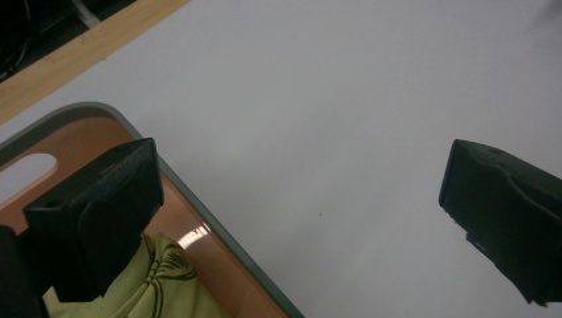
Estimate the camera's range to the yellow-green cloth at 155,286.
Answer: roughly 15.5 centimeters
